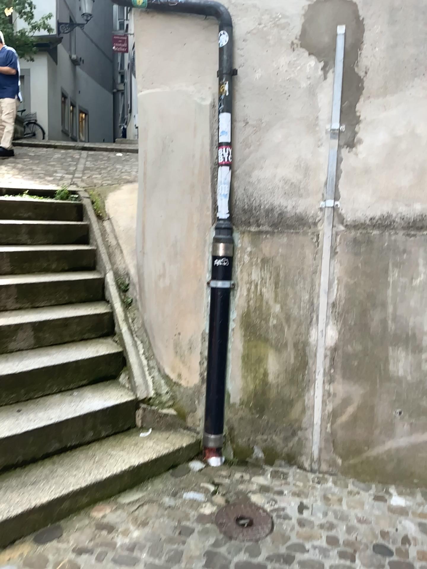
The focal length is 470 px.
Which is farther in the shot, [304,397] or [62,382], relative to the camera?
[62,382]

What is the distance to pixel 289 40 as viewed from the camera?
99.7 inches

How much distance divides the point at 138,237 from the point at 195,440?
1224mm

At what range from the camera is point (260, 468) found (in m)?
2.48

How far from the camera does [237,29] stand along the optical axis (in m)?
2.60

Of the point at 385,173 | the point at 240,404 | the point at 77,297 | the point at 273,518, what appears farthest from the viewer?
the point at 77,297

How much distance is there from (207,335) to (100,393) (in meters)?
0.70

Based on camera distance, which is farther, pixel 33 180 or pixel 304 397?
pixel 33 180

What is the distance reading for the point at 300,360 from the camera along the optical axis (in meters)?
2.55

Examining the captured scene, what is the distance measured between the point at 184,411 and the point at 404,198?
1.67m

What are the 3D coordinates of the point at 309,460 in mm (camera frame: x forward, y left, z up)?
(2514, -512, -965)

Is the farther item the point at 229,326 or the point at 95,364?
the point at 95,364

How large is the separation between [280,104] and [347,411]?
1.68m

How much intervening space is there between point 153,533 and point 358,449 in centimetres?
113

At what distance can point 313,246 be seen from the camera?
2529 millimetres

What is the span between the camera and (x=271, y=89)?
2.59 meters

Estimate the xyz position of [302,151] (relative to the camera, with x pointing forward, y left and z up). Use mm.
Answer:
(2570, -487, 689)

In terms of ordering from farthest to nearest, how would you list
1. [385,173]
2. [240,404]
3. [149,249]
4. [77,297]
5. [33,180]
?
[33,180] > [77,297] > [149,249] > [240,404] > [385,173]

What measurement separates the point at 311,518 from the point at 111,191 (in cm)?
352

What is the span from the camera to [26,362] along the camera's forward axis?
105 inches

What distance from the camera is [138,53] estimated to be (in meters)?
2.80

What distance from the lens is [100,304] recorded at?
130 inches

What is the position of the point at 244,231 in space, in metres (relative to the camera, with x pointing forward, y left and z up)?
(2.63, -0.18, 0.26)
